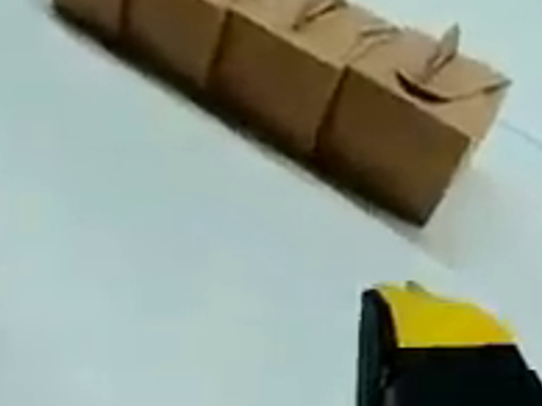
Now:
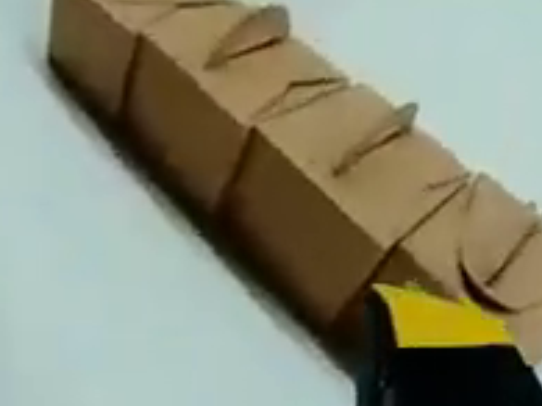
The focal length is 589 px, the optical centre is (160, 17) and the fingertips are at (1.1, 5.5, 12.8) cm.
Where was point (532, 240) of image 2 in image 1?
[452, 60]
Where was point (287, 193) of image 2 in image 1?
[261, 50]
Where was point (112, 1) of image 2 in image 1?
out of view
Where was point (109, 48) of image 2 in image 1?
out of view
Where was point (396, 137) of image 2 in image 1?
[333, 8]
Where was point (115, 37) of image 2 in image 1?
out of view
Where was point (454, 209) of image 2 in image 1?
[386, 44]
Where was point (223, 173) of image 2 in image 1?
[208, 52]
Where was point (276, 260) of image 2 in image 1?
[262, 106]
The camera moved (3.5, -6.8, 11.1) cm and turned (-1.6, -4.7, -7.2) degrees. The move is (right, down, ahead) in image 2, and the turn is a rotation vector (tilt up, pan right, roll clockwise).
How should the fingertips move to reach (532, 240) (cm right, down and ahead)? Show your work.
Match in image 1: (452, 60)
Lens distortion: too large to triangulate
Estimated depth ≈ 24.6 cm
Right of the camera ≈ 19.4 cm
Down from the camera ≈ 11.7 cm
Offset = (right, down, depth) - fingertips = (19.4, 11.7, 24.6) - (1.1, 5.5, 12.8) = (18.3, 6.2, 11.8) cm
Between the fingers? no
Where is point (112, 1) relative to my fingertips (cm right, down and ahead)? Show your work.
Match in image 1: out of view, so can't triangulate
Estimated depth ≈ 38.4 cm
Right of the camera = (x - centre x) · depth / focal length = (112 - 160) · 38.4 / 589 = -3.1 cm
Down from the camera = (y - centre y) · depth / focal length = (1 - 17) · 38.4 / 589 = -1.0 cm
Offset = (right, down, depth) - fingertips = (-3.1, -1.0, 38.4) - (1.1, 5.5, 12.8) = (-4.2, -6.5, 25.6) cm
Between the fingers? no
